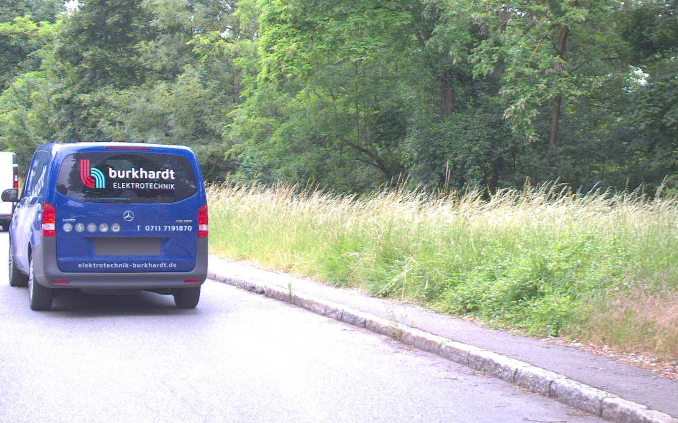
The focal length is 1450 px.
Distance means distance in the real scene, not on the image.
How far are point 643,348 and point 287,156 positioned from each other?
26393 millimetres

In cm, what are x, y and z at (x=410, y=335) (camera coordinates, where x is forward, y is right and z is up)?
(1336, 66, -113)

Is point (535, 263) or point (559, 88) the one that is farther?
point (559, 88)

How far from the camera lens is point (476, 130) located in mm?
30981

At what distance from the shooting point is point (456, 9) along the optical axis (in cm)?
3180

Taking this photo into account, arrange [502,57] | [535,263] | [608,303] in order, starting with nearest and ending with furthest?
[608,303] < [535,263] < [502,57]

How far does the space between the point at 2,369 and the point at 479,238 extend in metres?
6.54

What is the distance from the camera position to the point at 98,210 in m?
14.9

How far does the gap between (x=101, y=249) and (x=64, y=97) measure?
44.9m

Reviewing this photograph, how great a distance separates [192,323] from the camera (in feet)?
50.0

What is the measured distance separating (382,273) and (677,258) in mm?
5138

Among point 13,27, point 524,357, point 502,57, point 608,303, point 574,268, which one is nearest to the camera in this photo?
point 524,357

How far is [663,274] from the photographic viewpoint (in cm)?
1354

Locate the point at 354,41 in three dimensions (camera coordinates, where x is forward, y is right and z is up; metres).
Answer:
(30.90, 0.32, 3.60)

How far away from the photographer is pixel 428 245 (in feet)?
61.9

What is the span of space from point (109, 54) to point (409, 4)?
17.4 meters

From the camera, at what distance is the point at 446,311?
51.6ft

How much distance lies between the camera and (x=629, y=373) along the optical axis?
431 inches

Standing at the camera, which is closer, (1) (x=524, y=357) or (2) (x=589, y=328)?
(1) (x=524, y=357)

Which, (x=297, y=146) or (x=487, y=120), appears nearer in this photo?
(x=487, y=120)

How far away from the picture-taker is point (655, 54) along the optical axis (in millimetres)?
32091

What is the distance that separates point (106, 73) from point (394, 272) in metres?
31.3

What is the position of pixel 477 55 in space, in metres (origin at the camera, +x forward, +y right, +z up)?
(31.86, 3.06, 3.42)
